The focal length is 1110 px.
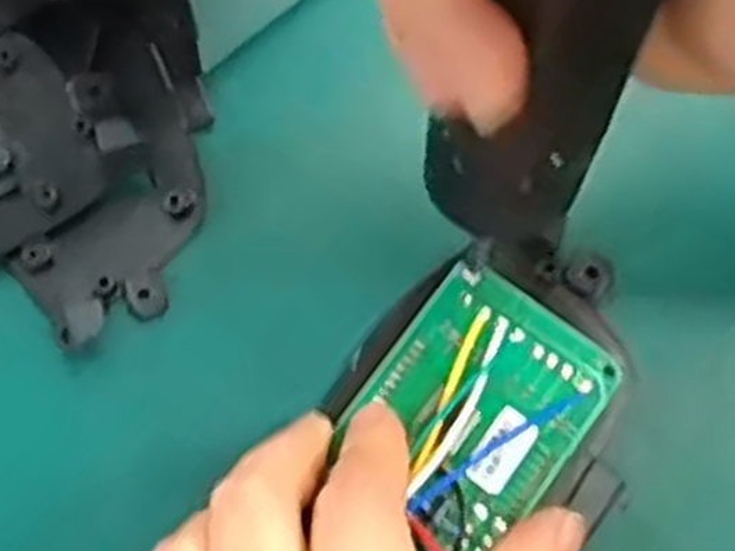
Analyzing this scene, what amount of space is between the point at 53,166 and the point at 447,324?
0.114 metres

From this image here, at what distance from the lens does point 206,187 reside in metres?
0.301

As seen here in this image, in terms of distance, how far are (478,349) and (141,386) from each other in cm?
8.8

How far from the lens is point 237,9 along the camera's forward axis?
1.003 ft

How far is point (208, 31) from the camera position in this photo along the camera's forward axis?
0.307 m

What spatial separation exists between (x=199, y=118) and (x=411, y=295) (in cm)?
7.6

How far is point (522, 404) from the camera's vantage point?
11.26 inches

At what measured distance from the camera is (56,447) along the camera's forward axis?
28.8 cm

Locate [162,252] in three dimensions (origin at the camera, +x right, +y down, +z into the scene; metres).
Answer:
(-0.056, -0.006, 0.296)

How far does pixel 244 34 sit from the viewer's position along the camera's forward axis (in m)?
0.306

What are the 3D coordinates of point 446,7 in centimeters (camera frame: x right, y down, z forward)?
(1.2, -4.1, 17.2)

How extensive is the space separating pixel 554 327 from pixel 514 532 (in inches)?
2.07

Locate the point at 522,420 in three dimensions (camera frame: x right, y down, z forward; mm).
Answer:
(38, 36, 285)

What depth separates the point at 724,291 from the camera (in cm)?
30.2

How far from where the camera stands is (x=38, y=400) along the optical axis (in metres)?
0.289

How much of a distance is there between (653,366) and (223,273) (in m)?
0.114

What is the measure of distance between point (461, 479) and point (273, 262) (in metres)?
0.074

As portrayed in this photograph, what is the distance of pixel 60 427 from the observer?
28.8 cm
